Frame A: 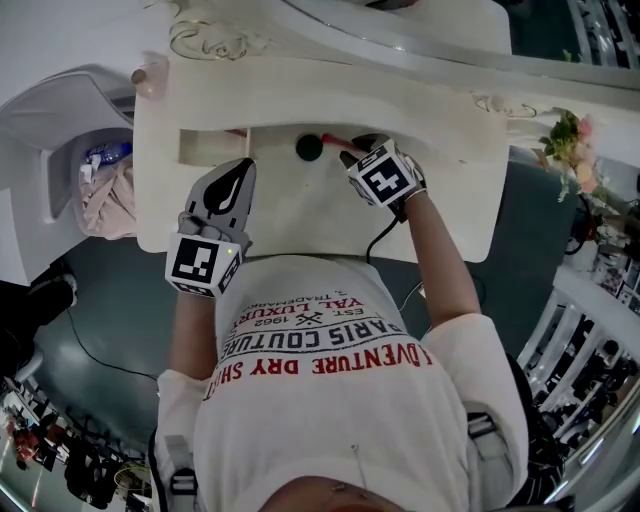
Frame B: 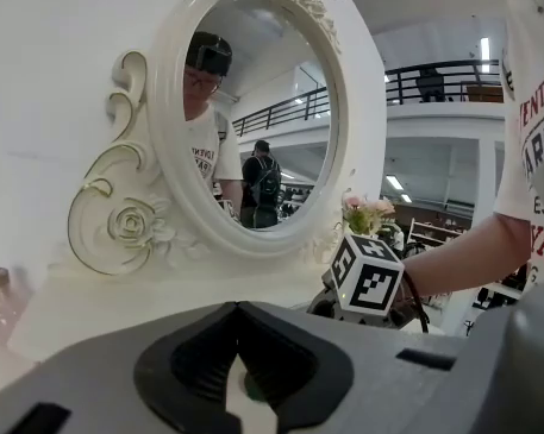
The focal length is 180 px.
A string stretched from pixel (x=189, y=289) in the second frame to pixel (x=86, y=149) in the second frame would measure 27 centimetres.
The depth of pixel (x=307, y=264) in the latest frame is 50 centimetres.
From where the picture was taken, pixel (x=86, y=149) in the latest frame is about 16 centimetres away.
